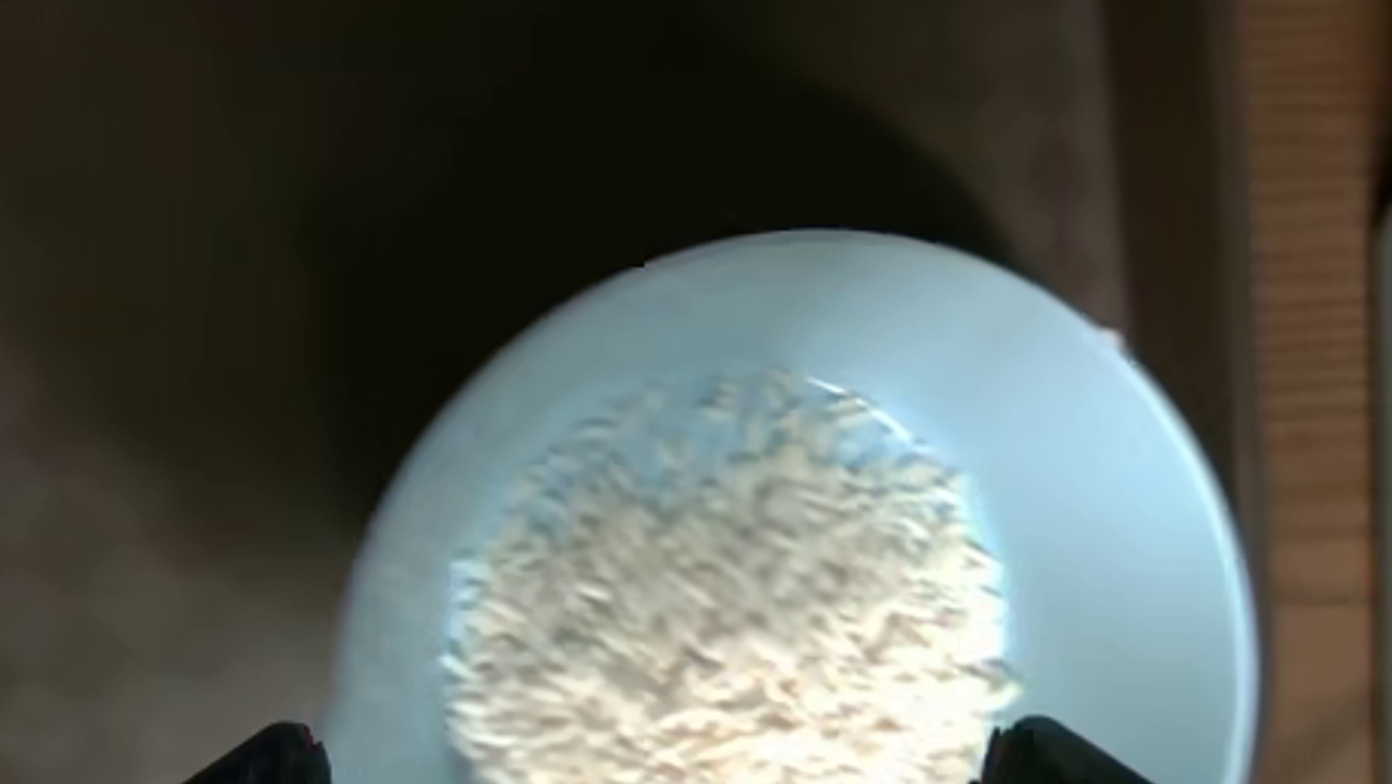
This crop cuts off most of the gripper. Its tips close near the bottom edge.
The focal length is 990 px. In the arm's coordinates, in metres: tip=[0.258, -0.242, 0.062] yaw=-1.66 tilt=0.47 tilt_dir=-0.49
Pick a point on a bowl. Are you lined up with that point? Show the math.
Bowl: at (1132, 578)
Spot straight below the gripper: (567, 630)
Gap right in the picture ≈ 0.078 m
Gap up in the picture ≈ 0.011 m
Picture right, in the arm's axes = (cos(yaw), sin(yaw)) = (cos(-1.66), sin(-1.66)) = (-0.089, -0.996)
Picture up, in the arm's axes = (-sin(yaw), cos(yaw)) = (0.996, -0.089)
Move = gap right * picture right + gap up * picture up = 0.078 * (-0.089, -0.996) + 0.011 * (0.996, -0.089) = (0.004, -0.079) m
New position = tip + move = (0.258, -0.242) + (0.004, -0.079) = (0.262, -0.321) m
Distance to move = sqrt(0.004^2 + (-0.079)^2) = 0.079 m
Lined up (within 0.02 m)? 0.079 >= 0.02, so no
